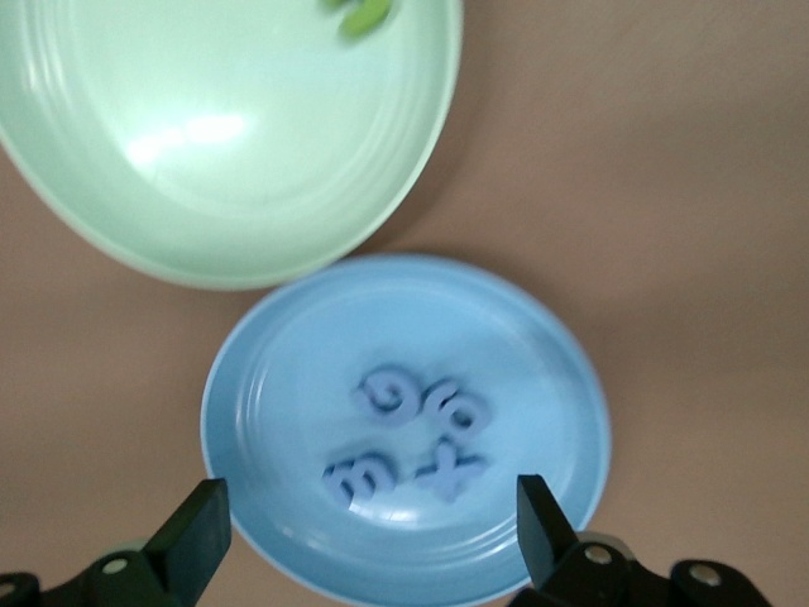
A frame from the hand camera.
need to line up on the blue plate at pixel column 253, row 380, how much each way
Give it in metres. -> 0.067 m to the left / 0.012 m up
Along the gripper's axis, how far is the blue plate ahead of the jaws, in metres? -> 0.088 m
